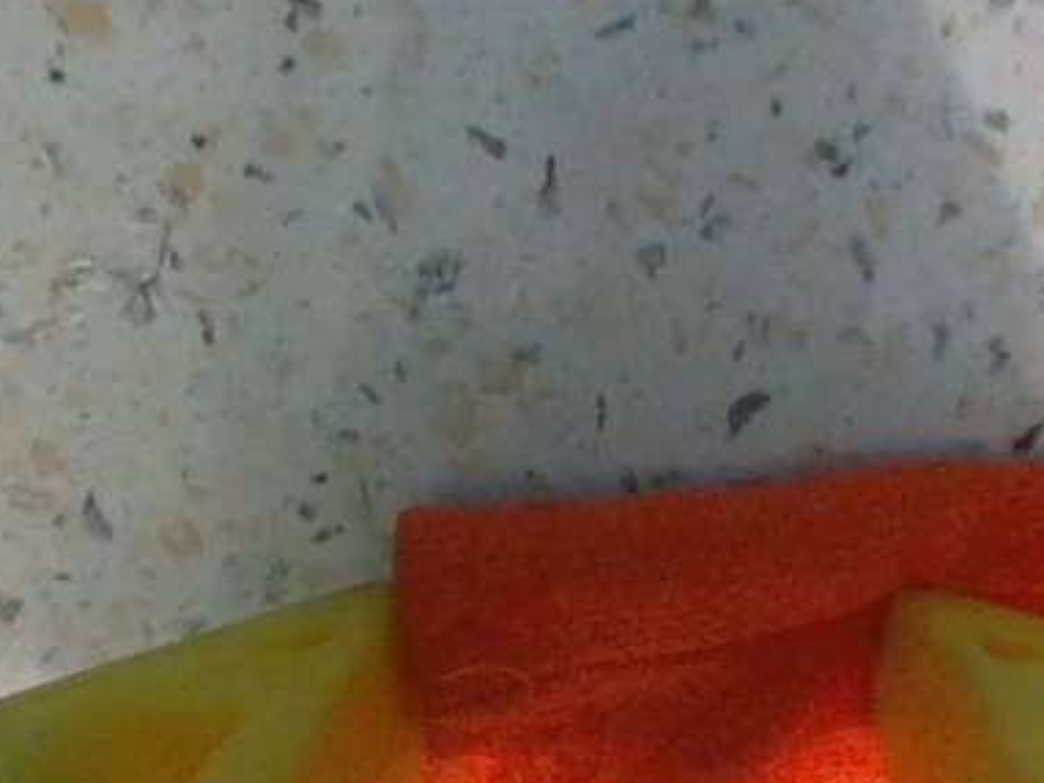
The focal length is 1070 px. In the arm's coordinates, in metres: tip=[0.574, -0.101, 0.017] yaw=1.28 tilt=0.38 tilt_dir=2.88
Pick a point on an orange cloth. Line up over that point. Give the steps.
Orange cloth: at (642, 669)
Spot straight below the gripper: (652, 641)
Offset right in the image ~ -0.001 m
Offset up in the image ~ -0.001 m
Image right, in the arm's axes = (cos(yaw), sin(yaw)) = (cos(1.28), sin(1.28)) = (0.287, 0.958)
Image up, in the arm's axes = (-sin(yaw), cos(yaw)) = (-0.958, 0.287)
Move = offset right * image right + offset up * image up = -0.001 * (0.287, 0.958) + (-0.001) * (-0.958, 0.287) = (0.001, -0.001) m
New position = tip + move = (0.574, -0.101) + (0.001, -0.001) = (0.575, -0.102) m
Length of the move = sqrt(0.001**2 + (-0.001)**2) = 0.001 m
Lined up before moving (within 0.02 m)? 0.001 < 0.02, so yes
